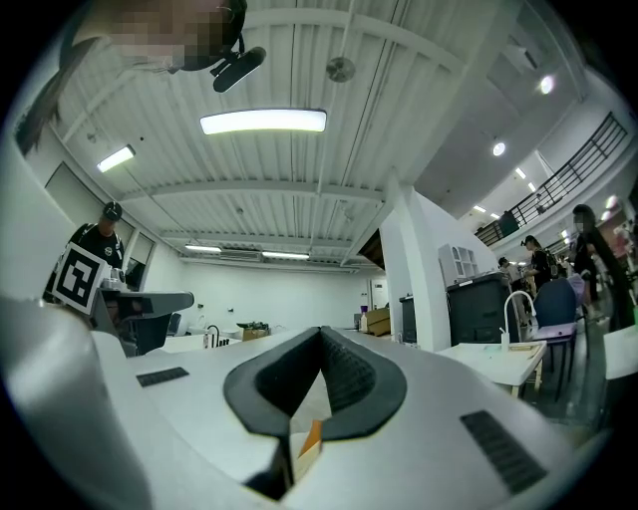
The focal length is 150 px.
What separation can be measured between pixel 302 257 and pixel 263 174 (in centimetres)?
227.7

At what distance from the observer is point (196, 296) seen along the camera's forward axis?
13.654 ft

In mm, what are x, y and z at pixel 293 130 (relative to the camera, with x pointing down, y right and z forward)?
(-1364, -311, 1385)

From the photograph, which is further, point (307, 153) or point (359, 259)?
point (359, 259)

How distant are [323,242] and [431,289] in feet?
8.93

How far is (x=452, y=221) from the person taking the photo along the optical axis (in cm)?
296.4

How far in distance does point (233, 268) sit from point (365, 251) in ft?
14.10

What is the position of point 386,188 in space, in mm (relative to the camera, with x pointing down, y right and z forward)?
(-973, 974, 2058)

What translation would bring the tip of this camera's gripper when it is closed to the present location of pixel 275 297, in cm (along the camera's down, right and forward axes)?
(134.6, -144.7, 443.8)

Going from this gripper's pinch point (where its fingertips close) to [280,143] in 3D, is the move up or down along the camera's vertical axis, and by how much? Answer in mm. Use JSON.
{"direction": "up", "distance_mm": 1363}

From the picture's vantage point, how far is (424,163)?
1399 millimetres

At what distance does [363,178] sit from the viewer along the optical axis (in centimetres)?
201.2

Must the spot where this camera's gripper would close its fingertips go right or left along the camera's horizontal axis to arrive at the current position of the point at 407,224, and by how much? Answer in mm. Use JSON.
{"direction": "right", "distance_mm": 959}

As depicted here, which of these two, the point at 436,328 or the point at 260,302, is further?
the point at 260,302

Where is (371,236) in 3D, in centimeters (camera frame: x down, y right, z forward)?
(-35.3, 104.9, 306.2)

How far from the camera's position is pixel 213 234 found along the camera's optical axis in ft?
11.18

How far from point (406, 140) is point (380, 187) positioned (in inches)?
31.81

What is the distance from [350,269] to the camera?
4.79 metres

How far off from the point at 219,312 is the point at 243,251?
2184 millimetres

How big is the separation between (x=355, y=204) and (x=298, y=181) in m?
1.06

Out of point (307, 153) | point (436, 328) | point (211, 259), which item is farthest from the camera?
point (211, 259)

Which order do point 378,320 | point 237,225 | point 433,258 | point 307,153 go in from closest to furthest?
point 433,258 → point 307,153 → point 378,320 → point 237,225

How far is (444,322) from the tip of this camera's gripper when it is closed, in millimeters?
1573

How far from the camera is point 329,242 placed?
12.053ft

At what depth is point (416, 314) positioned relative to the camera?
4.132 ft

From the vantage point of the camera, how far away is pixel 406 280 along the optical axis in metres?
2.18
